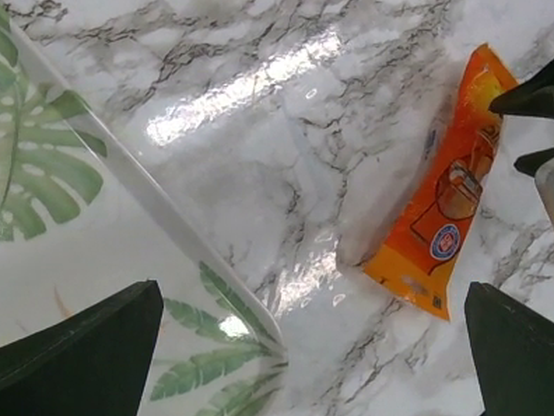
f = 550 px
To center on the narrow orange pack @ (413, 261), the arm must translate right.
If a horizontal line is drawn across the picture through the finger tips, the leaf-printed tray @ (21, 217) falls above it.
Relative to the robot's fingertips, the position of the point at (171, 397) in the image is lower.
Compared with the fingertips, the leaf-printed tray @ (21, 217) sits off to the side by 5.8 inches to the left.
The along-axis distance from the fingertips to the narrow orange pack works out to 4.7 inches.
